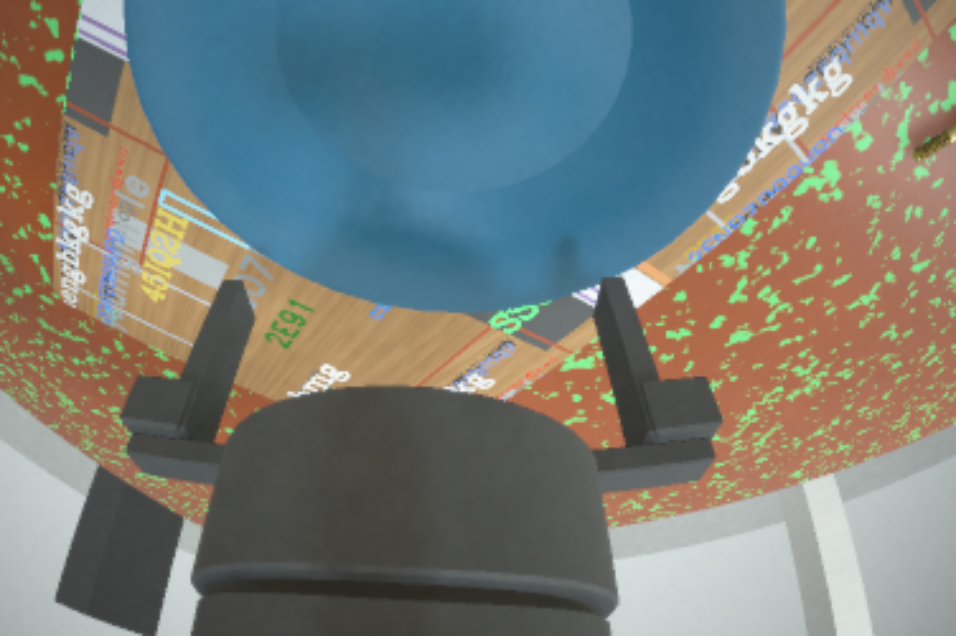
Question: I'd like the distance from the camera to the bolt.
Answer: Depth: 14.0 centimeters.

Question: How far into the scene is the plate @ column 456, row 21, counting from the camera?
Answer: Maybe 13.6 centimeters.

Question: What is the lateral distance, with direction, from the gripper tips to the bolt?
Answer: It's 21.5 centimeters to the right.

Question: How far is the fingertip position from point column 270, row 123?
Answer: Around 7.3 centimeters to point column 270, row 123.

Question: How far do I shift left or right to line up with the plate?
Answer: For the plate: 0.9 centimeters to the right.

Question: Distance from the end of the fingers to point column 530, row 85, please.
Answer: 7.0 centimeters.

